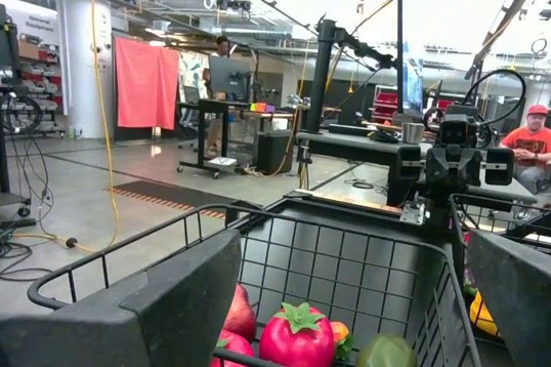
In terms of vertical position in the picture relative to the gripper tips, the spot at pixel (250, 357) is further down.
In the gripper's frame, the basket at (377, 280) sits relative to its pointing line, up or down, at 26.1 centimeters down.
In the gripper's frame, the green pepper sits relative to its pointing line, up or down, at 18.6 centimeters down.
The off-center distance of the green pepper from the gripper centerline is 4.5 centimeters to the right.
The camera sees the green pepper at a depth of 29.6 centimeters.
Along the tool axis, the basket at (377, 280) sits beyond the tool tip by 34.1 centimeters.
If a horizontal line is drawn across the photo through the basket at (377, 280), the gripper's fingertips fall above it.
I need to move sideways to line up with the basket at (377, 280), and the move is 6.8 centimeters to the right.
